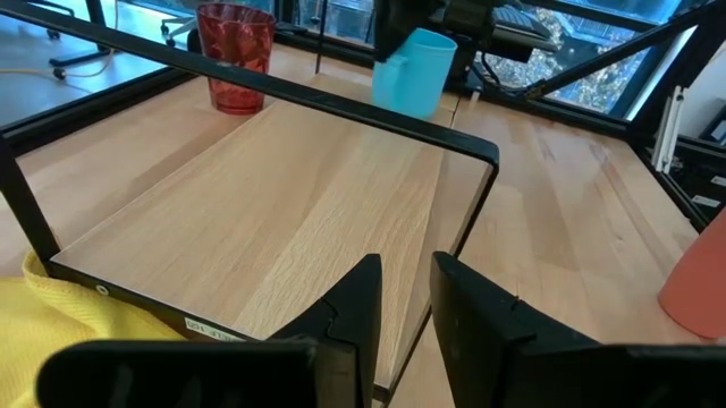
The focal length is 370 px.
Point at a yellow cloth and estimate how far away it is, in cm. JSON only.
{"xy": [57, 315], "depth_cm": 20.1}
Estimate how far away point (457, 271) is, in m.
0.090
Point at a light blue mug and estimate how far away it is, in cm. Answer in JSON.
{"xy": [410, 77], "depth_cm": 40.0}
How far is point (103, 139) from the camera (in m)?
0.368
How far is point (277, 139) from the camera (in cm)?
35.3
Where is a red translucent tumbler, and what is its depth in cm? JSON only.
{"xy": [235, 26], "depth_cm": 41.4}
